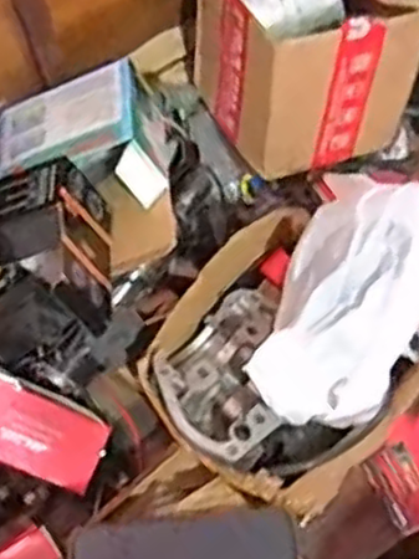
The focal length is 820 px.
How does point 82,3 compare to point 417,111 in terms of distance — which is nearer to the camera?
point 82,3

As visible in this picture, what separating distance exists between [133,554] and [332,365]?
211mm

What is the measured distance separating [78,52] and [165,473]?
435 mm

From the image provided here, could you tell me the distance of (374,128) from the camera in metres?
0.813

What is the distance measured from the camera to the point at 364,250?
1.940 ft

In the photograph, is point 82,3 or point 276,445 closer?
point 276,445

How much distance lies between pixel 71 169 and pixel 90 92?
0.307 ft

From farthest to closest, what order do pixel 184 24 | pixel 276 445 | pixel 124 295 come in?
pixel 184 24 > pixel 124 295 > pixel 276 445

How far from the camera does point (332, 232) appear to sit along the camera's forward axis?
622 millimetres

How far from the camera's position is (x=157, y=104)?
2.809 ft

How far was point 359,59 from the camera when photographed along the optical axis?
0.730m

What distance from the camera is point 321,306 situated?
0.614 meters

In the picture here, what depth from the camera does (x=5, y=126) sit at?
0.833 m

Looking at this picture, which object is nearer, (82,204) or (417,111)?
(82,204)

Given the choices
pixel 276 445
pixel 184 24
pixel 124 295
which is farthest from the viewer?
pixel 184 24

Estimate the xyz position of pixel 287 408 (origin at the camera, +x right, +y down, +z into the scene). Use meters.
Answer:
(0.059, 0.096, 0.608)

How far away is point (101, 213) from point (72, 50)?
19.0 centimetres

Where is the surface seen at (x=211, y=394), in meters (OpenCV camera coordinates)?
(0.002, 0.093, 0.663)

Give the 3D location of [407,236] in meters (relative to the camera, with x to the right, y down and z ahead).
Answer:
(0.138, -0.030, 0.575)

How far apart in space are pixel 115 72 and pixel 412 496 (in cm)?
46.3

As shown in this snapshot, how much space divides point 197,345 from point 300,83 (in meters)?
0.244

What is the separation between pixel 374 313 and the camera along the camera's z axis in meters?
0.591

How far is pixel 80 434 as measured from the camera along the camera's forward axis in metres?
0.711
